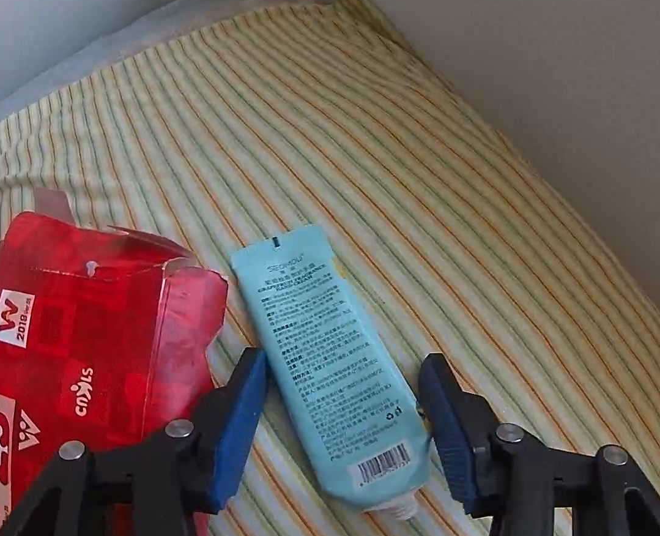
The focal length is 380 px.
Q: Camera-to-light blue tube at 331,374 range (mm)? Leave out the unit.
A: 108
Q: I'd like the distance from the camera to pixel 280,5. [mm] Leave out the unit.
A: 251
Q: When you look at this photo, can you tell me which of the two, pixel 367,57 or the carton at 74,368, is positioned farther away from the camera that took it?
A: pixel 367,57
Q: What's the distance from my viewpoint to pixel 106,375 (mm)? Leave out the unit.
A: 103
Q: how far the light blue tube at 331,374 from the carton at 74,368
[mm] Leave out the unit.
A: 87
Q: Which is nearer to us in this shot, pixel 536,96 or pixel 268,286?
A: pixel 268,286
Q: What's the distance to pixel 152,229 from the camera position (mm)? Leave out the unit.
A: 140
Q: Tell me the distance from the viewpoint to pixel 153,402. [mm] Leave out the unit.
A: 100
